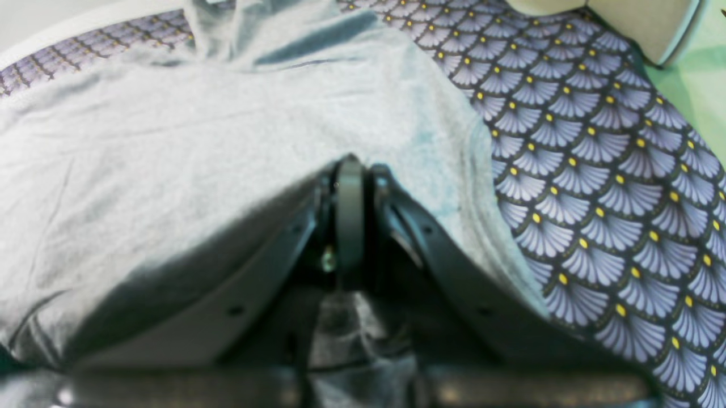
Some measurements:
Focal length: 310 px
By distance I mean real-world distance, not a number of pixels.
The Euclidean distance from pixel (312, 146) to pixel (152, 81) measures 8.3 in.
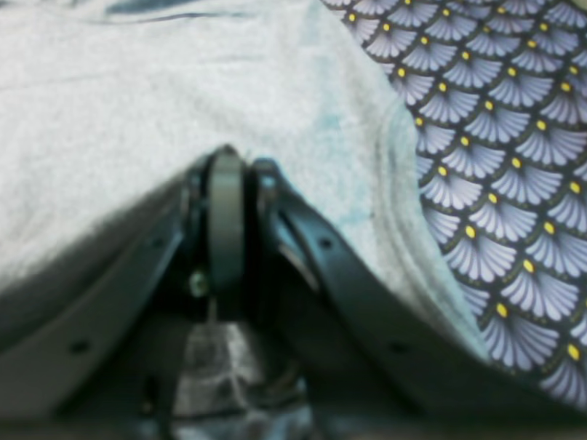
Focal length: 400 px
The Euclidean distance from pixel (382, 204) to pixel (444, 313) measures 2.5 in.
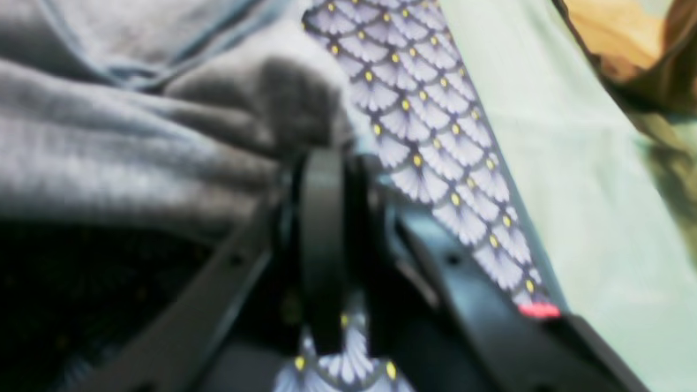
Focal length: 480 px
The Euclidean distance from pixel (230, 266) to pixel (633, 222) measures 14.5 in.
